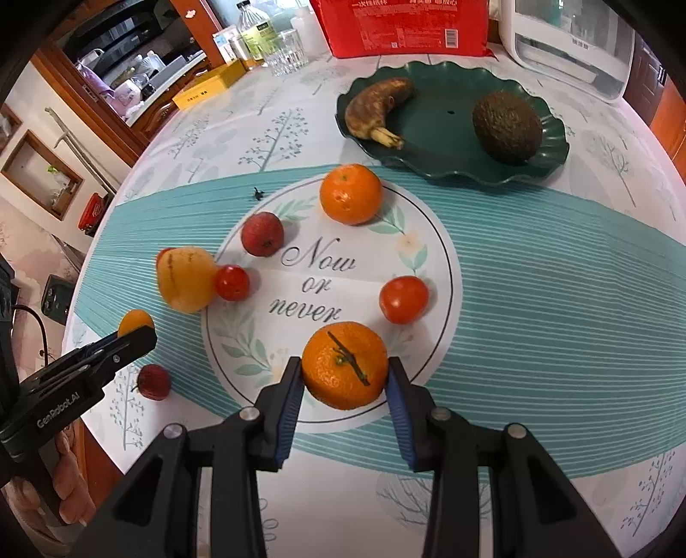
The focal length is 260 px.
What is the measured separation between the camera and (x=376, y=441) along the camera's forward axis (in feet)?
0.456

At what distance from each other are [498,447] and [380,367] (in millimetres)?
58

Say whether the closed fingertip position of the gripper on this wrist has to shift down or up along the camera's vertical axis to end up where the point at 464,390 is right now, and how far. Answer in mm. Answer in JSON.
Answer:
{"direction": "down", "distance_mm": 20}

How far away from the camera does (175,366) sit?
0.190m

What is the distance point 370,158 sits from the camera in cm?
21.3

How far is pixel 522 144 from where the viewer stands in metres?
0.140

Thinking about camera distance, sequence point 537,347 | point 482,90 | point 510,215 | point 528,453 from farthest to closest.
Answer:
1. point 482,90
2. point 510,215
3. point 537,347
4. point 528,453

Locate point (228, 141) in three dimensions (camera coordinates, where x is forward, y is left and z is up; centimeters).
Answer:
(29.3, 16.1, 21.5)

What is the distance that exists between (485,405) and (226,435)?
0.138 meters

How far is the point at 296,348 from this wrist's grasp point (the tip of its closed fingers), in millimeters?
53

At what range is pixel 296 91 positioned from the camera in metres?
0.305

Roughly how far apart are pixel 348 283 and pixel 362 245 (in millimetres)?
30

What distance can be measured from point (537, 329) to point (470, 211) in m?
0.098

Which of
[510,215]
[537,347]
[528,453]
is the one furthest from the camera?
[510,215]

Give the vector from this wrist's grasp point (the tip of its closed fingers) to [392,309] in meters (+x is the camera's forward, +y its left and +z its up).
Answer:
(0.015, -0.026, 0.029)

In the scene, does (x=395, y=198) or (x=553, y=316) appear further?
(x=395, y=198)

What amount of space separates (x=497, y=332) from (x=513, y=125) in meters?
0.153

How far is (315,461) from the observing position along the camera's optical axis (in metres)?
0.142

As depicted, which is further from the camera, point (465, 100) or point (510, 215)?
point (465, 100)

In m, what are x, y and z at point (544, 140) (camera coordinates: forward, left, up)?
(0.158, -0.188, 0.146)

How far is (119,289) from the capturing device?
9.93 inches

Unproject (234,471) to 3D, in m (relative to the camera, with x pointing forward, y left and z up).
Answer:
(0.052, 0.028, -0.046)

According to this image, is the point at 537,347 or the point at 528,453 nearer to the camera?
the point at 528,453

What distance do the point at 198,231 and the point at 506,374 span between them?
296mm

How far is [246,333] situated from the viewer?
7.20 inches

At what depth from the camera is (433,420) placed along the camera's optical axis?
0.242ft

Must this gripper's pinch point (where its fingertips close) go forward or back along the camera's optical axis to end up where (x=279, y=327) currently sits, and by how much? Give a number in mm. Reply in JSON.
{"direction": "forward", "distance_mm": 49}
